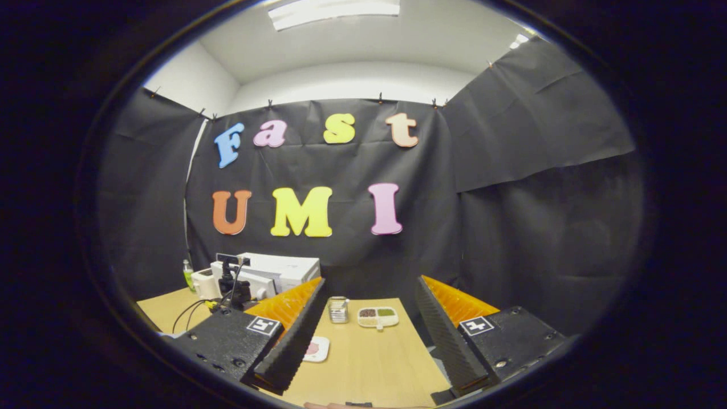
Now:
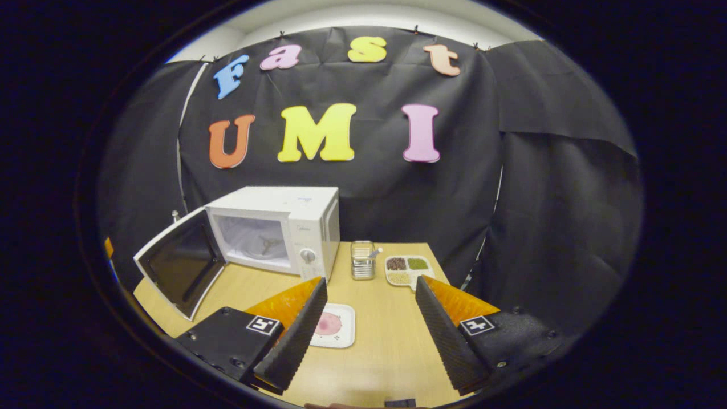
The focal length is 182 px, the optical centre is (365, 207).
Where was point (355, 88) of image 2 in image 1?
[330, 171]
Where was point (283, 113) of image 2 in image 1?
[274, 193]
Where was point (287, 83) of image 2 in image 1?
[276, 163]
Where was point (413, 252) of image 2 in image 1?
[383, 304]
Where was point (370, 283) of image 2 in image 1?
[344, 326]
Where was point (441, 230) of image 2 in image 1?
[410, 286]
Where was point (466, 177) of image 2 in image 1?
[429, 240]
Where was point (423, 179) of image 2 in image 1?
[390, 248]
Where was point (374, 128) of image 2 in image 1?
[347, 208]
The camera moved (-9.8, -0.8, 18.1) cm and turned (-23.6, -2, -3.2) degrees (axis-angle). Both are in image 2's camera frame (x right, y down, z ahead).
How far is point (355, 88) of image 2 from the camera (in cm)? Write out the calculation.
In image 1: (330, 171)
Lens distortion: too large to triangulate
Estimated depth ≈ 65.9 cm
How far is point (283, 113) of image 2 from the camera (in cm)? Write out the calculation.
In image 1: (274, 193)
Lens distortion: too large to triangulate
Estimated depth ≈ 67.2 cm
